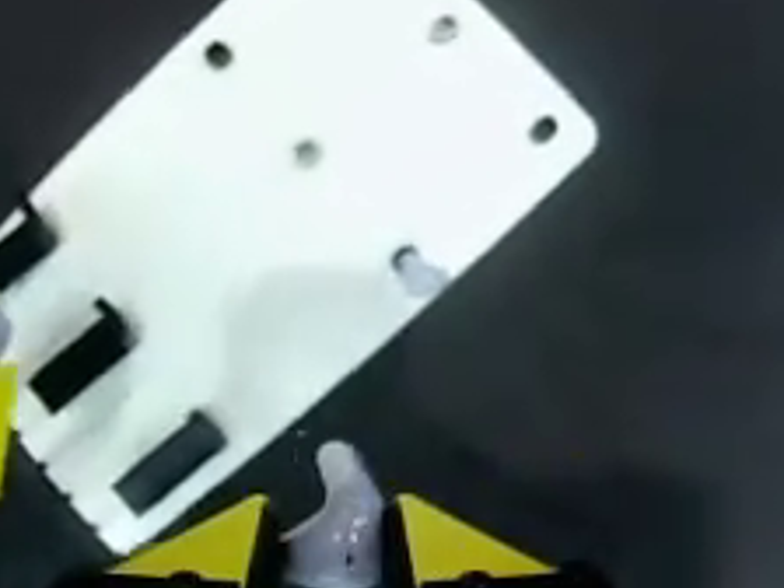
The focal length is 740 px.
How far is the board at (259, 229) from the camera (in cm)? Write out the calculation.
Actual span ≈ 16.0 cm
Edge pixels: (133, 89), (372, 354)
Span in the image = sqrt((372 - 133)^2 + (354 - 89)^2) = 357 px
Depth = focal length * actual span / span in the image = 740 * 16.0 / 357 = 33.2 cm
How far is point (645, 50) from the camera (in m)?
0.304
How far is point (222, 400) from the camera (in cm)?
31.5
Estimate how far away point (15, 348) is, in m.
0.323
